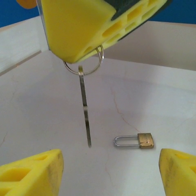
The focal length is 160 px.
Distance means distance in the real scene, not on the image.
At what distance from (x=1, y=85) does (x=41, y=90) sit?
132 millimetres

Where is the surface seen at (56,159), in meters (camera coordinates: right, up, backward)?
(-0.022, -0.032, -0.086)

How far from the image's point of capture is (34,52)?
2.250 ft

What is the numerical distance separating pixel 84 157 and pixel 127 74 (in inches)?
12.10

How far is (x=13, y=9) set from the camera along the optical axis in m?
0.570

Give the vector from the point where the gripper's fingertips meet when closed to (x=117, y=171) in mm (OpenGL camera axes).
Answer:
(25, -86, -170)

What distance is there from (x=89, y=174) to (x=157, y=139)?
0.143m

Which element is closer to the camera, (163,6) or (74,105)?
(163,6)

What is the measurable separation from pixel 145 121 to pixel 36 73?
389mm

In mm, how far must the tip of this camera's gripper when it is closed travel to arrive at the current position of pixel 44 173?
37

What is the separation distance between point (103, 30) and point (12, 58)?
63.0 cm

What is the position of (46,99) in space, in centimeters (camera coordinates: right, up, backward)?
(-13.4, -0.5, -42.9)

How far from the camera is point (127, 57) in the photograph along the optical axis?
65.4cm

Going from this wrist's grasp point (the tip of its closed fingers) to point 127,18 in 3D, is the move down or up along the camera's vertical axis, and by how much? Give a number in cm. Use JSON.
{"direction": "up", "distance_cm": 7.0}

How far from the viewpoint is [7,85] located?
1.620 ft

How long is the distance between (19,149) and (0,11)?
0.464 meters

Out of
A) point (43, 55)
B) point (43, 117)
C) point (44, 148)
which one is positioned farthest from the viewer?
point (43, 55)

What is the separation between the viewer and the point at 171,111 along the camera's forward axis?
36.6cm

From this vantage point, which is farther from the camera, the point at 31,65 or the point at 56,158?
the point at 31,65

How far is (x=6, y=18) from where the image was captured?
1.809ft

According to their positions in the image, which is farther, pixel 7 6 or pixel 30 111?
pixel 7 6

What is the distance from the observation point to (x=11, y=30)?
0.574 meters

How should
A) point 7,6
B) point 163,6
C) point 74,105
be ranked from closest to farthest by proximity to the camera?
point 163,6 → point 74,105 → point 7,6

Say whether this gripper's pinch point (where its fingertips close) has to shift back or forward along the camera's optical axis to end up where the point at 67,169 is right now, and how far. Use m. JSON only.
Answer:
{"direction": "forward", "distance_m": 0.179}

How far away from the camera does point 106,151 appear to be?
0.967ft

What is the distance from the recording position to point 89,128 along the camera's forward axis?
34.0 centimetres

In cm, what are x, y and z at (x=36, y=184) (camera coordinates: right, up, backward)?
(-2.4, -3.5, -6.6)
